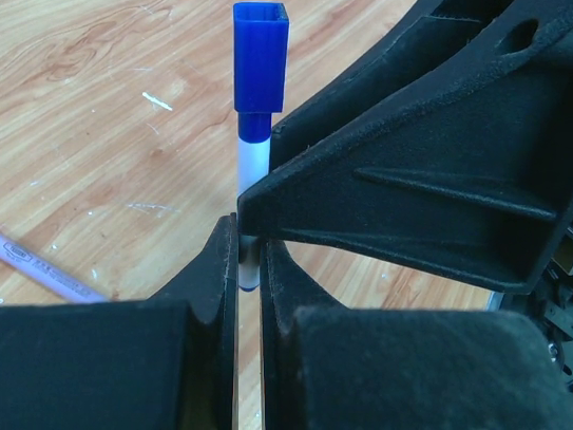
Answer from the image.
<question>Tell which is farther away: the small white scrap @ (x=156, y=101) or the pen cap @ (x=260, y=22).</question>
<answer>The small white scrap.</answer>
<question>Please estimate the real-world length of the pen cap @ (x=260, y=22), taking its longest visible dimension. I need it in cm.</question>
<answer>2.5 cm.</answer>
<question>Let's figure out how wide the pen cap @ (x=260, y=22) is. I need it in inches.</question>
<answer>0.4 in.</answer>
